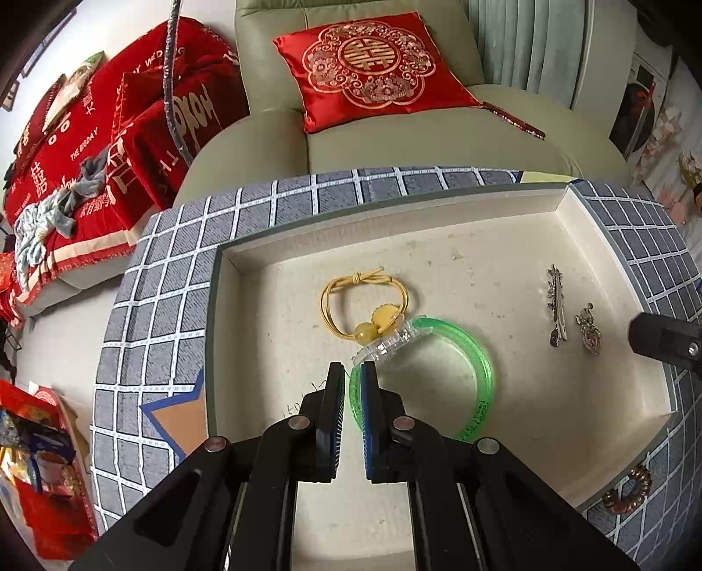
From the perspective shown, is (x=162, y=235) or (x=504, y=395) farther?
(x=162, y=235)

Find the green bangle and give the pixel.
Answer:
(481,365)

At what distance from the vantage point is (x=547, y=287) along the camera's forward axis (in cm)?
15.7

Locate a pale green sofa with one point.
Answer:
(272,57)

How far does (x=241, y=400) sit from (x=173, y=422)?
6.7 cm

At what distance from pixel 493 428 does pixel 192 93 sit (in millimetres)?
1034

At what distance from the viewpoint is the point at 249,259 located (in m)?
0.182

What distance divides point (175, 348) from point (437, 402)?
0.619ft

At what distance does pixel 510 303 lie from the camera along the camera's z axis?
0.156 m

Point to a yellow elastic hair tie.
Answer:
(364, 303)

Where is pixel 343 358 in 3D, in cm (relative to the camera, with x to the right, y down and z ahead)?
(-0.6, 3.3, 15.3)

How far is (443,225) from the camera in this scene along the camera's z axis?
0.619 ft

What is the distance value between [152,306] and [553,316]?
0.323m

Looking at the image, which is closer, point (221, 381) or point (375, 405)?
point (375, 405)

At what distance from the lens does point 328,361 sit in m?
0.153

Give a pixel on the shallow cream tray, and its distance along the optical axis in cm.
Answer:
[439, 246], 18.2 cm

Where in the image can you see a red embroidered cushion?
(373,66)

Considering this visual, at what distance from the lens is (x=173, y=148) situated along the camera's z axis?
46.2cm

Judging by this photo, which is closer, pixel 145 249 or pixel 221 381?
pixel 221 381

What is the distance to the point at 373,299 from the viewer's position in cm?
16.9

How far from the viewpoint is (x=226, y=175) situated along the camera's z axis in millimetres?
362

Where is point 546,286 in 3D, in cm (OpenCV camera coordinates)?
(13.7, -1.0, 15.8)
